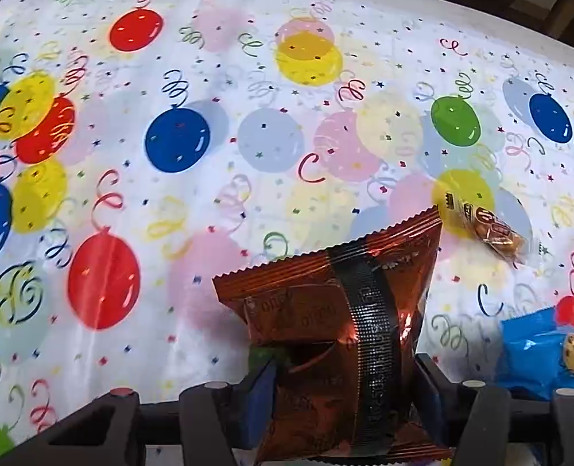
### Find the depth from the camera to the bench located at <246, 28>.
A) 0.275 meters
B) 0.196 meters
A

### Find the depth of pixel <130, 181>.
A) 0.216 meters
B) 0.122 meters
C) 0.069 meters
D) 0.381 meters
A

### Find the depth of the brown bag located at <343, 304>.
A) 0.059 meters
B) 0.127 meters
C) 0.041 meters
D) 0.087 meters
B

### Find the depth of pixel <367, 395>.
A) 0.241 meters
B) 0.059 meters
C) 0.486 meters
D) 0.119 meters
D

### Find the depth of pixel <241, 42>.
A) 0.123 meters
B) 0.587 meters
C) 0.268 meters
C

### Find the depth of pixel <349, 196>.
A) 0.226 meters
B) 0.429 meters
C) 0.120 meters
A

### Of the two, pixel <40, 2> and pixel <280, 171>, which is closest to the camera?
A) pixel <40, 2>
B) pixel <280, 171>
B

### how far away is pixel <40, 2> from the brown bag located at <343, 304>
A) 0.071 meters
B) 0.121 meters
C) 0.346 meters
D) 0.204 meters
C

